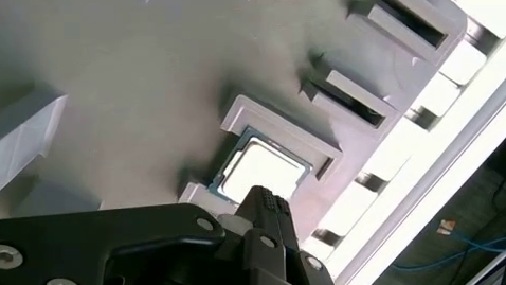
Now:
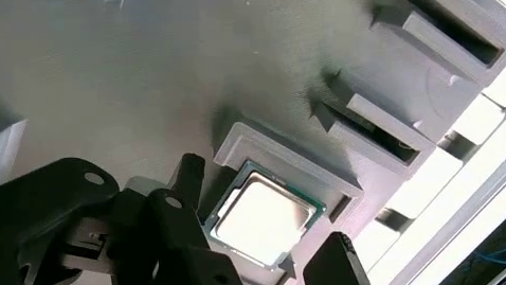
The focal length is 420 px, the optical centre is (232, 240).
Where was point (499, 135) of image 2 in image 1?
[456, 108]
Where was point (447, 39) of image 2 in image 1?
[402, 26]
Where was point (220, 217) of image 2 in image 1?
[226, 176]
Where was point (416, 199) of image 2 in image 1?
[389, 163]
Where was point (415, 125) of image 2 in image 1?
[385, 98]
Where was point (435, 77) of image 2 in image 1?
[400, 59]
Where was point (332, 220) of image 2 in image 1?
[318, 179]
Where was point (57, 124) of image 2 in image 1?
[92, 98]
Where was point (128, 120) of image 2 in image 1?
[150, 94]
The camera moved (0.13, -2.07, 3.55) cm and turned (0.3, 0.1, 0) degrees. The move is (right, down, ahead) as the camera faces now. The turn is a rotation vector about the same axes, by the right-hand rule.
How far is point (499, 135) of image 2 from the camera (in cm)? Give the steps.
Same point in image 1: (456, 108)
Lens distortion: small
Corrected for the turn = (456, 108) rotated by (-0.3, -0.1, 0) degrees = (455, 111)
Shift in x = 455 - 499 = -44 px
Pixels from centre = 455 - 232 = 223 px
Depth = (focal length · move right - pixels from centre · move ahead) / shift = (420 · 0.13 - 223 · 3.55) / (-44) = (54.6 - 791.65) / (-44) = -737.05 / (-44) = 16.8 cm
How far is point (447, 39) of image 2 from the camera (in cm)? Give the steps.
Same point in image 1: (402, 26)
Lens distortion: small
Corrected for the turn = (402, 26) rotated by (-0.3, -0.1, 0) degrees = (401, 29)
Shift in x = 401 - 447 = -46 px
Pixels from centre = 401 - 232 = 169 px
Depth = (focal length · move right - pixels from centre · move ahead) / shift = (420 · 0.13 - 169 · 3.55) / (-46) = (54.6 - 599.95) / (-46) = -545.35 / (-46) = 11.9 cm
